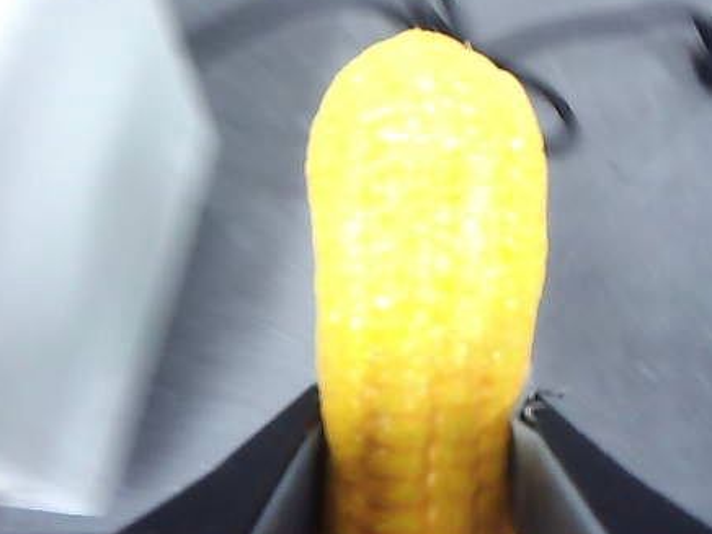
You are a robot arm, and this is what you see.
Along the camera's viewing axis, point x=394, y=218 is 10.1 cm out.
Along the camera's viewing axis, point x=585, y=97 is 47.1 cm out.
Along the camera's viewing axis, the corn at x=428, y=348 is 10.2 cm out.
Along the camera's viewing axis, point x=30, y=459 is 24.9 cm out.
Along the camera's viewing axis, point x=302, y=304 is 40.8 cm out.
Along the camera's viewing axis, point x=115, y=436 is 31.1 cm out.
